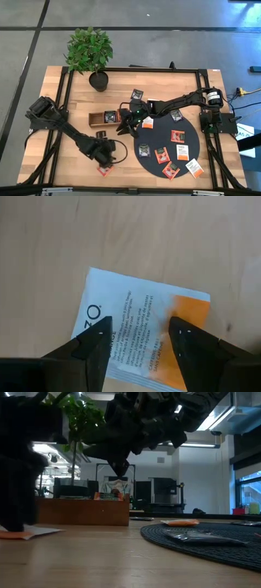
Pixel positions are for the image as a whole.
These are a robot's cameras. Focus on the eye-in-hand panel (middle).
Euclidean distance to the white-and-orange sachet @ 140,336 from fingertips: 8 mm
